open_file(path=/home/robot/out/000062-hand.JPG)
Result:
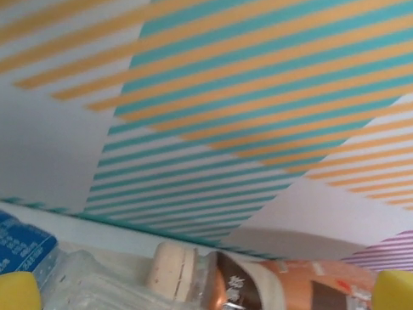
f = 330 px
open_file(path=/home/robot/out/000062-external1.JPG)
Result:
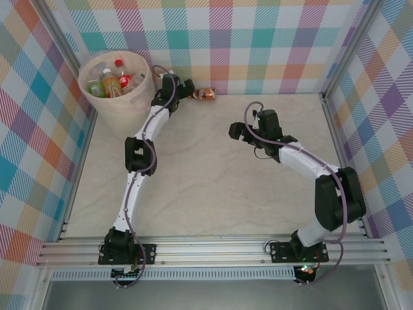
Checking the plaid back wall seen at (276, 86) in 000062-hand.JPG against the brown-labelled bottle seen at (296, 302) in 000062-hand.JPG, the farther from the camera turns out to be the brown-labelled bottle.
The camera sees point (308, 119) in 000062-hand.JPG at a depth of 12.4 cm.
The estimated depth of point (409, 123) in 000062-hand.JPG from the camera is 12.3 cm.
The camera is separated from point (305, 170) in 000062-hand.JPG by 14.9 cm.
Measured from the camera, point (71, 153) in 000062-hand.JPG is 14.5 cm away.
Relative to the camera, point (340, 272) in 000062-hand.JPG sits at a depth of 17.5 cm.
